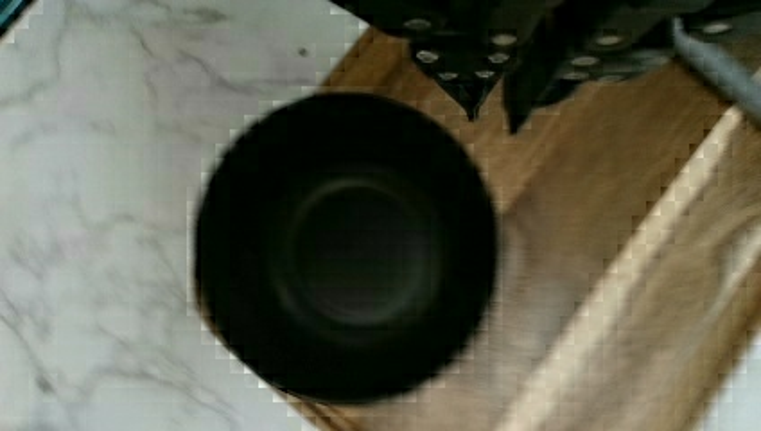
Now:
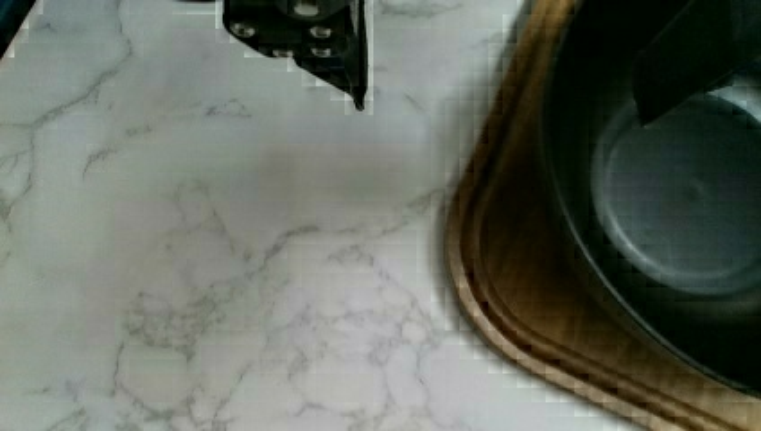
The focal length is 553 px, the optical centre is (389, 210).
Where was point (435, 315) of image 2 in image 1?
[185, 291]
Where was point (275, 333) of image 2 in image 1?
[88, 277]
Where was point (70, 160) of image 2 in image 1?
[6, 140]
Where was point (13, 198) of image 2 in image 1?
out of view
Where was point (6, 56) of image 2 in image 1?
out of view
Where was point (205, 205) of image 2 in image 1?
[73, 187]
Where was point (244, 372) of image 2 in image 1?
[64, 296]
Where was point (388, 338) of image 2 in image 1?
[152, 298]
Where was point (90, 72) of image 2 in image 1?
[32, 86]
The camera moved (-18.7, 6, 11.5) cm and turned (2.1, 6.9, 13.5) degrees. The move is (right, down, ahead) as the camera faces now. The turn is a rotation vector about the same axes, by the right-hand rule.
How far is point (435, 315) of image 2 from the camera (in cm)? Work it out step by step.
In image 1: (185, 291)
Lens distortion: small
Corrected for the turn = (185, 291) rotated by (-2.1, -6.9, -13.5) degrees = (133, 373)
Disparity in x = 133 - 435 = -302 px
Pixels from centre = 133 - 389 = -256 px
Depth = (focal length * move right - pixels from centre * move ahead) / disparity = (553 * (-18.7) - (-256) * 11.5) / (-302) = (-10341.1 - (-2944)) / (-302) = -7397.1 / (-302) = 24.5 cm
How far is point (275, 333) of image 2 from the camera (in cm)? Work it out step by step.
In image 1: (88, 277)
Lens distortion: small
Corrected for the turn = (88, 277) rotated by (-2.1, -6.9, -13.5) degrees = (22, 386)
Disparity in x = 22 - 275 = -253 px
Pixels from centre = 22 - 389 = -367 px
Depth = (focal length * move right - pixels from centre * move ahead) / disparity = (553 * (-18.7) - (-367) * 11.5) / (-253) = (-10341.1 - (-4220.5)) / (-253) = -6120.6 / (-253) = 24.2 cm
